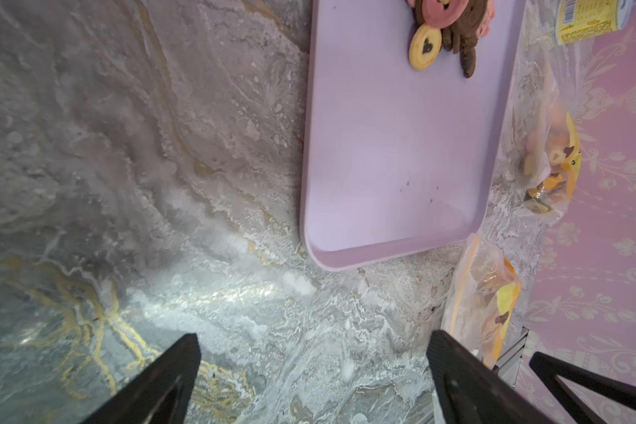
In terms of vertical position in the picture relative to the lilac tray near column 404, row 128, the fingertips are further down.
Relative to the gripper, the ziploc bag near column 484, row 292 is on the right.
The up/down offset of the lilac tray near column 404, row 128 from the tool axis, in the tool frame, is 5.3cm up.
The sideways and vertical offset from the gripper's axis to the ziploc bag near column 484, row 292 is 18.3cm right and 10.3cm down.
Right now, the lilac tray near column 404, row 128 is 17.5cm from the gripper tips.
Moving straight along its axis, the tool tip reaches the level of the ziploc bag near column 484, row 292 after 12.8cm.
